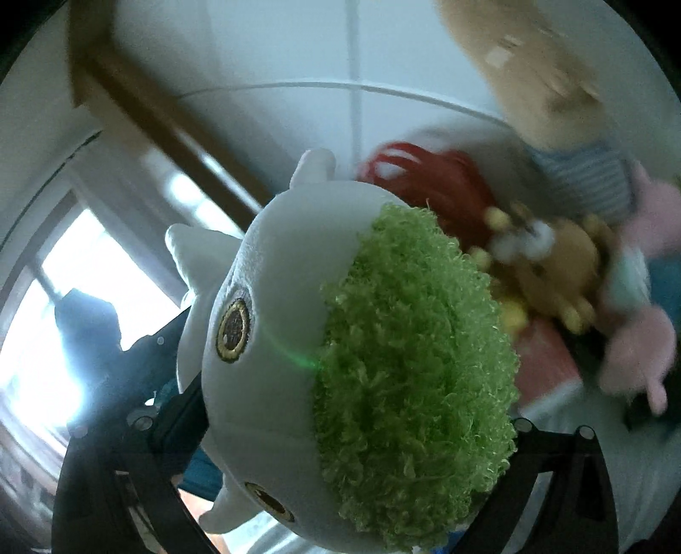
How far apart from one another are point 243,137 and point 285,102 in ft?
0.775

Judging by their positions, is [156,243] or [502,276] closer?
[502,276]

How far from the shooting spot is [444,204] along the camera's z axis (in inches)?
16.10

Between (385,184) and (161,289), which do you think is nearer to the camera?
(385,184)

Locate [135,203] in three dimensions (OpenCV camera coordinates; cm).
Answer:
(-123.2, -53.3, 118.7)

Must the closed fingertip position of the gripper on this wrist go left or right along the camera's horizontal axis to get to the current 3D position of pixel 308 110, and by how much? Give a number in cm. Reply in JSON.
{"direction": "left", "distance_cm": 7.0}

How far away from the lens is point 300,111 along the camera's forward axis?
0.544 meters

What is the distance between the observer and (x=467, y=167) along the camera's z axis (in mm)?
417

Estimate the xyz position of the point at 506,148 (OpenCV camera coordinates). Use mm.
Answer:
(324, -271, 371)

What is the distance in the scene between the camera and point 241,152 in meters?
0.737

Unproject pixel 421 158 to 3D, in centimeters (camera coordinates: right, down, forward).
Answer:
(15.2, -23.7, 41.5)

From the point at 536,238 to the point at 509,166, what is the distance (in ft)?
0.891

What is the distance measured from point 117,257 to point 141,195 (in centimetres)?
44.0

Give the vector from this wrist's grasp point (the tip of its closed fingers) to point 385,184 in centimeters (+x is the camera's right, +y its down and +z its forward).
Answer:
(9.3, -24.1, 34.5)

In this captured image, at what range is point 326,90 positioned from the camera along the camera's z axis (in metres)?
0.468

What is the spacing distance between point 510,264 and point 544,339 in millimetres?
101

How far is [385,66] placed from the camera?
36.5 cm

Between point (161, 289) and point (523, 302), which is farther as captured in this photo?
point (161, 289)

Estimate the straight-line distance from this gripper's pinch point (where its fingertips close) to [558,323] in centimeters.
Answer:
29.4

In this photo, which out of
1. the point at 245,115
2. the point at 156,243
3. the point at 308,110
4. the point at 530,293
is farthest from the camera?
the point at 156,243

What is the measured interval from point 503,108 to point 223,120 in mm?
804

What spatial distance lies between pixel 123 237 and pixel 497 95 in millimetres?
1727

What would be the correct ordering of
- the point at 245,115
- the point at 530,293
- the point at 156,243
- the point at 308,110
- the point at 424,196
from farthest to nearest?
the point at 156,243 > the point at 245,115 > the point at 308,110 > the point at 424,196 > the point at 530,293

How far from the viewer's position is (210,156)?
2.201 ft

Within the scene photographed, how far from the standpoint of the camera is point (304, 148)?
64.0 centimetres

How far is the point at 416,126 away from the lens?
448 mm
